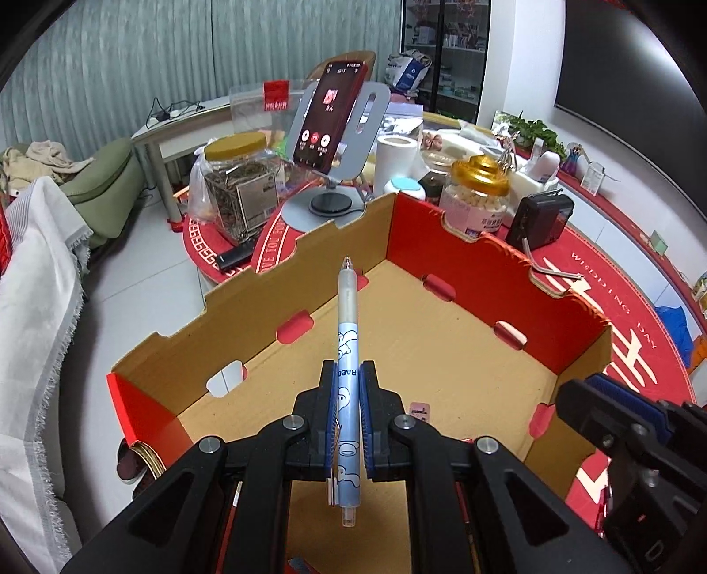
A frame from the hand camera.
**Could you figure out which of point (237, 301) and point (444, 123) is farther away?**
point (444, 123)

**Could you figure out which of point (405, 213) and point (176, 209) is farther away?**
point (176, 209)

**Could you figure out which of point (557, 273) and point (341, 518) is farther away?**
point (557, 273)

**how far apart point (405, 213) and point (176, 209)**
About 122.3 centimeters, straight-line.

